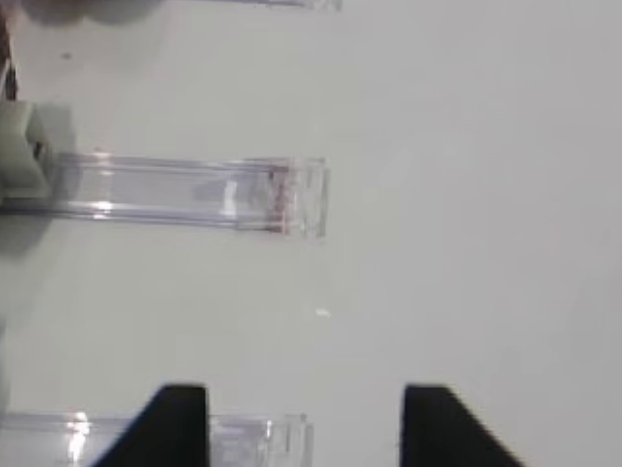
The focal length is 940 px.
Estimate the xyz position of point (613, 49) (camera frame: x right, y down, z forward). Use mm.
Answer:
(149, -91, 472)

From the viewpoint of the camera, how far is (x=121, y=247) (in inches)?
15.51

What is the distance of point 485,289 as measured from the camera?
38.4 centimetres

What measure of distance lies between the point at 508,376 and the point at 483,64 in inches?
6.77

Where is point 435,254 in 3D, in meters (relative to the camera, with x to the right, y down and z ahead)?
(0.052, 0.009, 0.394)

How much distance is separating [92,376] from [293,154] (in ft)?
0.448

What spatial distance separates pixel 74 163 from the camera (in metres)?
0.421

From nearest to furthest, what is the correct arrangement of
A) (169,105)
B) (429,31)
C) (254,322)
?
1. (254,322)
2. (169,105)
3. (429,31)

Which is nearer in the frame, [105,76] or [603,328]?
[603,328]

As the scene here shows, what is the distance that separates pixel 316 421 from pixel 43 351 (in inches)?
4.29

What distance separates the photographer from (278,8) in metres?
0.487

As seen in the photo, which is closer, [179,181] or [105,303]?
[105,303]

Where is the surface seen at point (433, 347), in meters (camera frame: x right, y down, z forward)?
(0.048, 0.045, 0.367)

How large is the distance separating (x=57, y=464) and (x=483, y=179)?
8.45 inches

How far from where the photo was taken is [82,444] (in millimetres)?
340

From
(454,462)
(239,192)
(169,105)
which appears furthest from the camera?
(169,105)

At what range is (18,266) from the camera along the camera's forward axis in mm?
387

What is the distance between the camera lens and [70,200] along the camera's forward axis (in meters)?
0.408

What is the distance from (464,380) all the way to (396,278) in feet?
0.172

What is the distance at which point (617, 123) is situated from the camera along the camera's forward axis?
44.1 centimetres

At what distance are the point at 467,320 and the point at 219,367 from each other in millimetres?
100

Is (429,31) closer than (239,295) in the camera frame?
No

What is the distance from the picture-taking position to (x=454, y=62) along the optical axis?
18.27 inches
